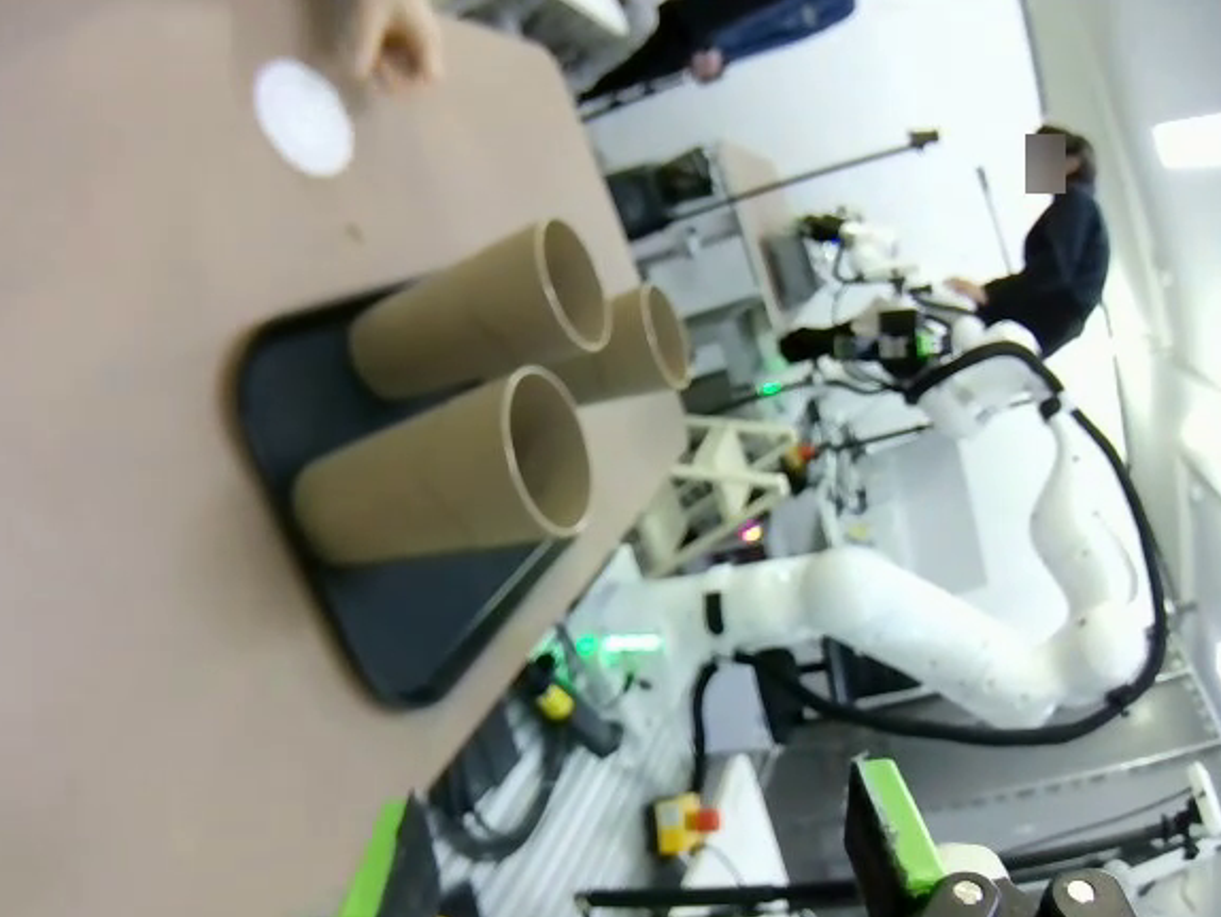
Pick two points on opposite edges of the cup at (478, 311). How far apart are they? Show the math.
True size ≈ 16.8 cm
Edge pixels: (350, 347), (598, 278)
Size in the image = √((598 − 350)² + (347 − 278)²) = 257 px
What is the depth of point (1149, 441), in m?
3.479
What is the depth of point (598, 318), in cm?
48.1
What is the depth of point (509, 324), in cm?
43.6
